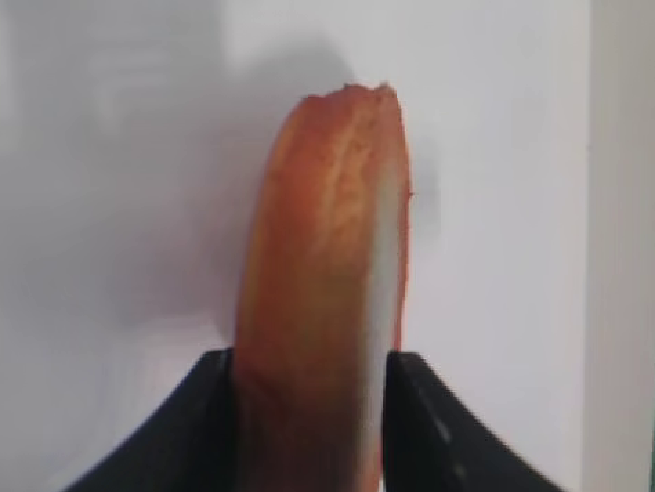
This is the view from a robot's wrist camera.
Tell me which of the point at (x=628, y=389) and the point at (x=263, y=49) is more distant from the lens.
point at (x=628, y=389)

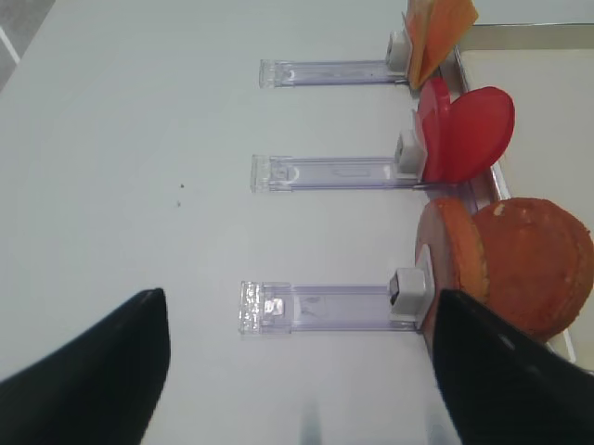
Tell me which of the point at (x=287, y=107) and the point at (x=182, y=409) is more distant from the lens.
point at (x=287, y=107)

